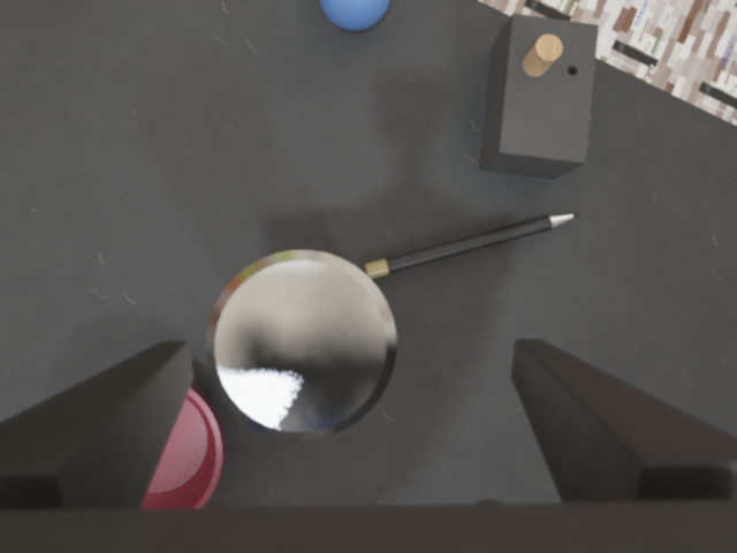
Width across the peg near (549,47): 0.5 inches
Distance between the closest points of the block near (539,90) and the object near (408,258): 0.8 inches
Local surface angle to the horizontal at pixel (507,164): 90 degrees
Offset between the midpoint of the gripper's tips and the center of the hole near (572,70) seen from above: 6.9 inches
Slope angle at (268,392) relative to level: 0 degrees
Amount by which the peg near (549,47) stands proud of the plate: 0.7 inches
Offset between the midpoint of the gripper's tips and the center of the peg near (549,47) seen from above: 6.5 inches
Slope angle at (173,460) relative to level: 0 degrees
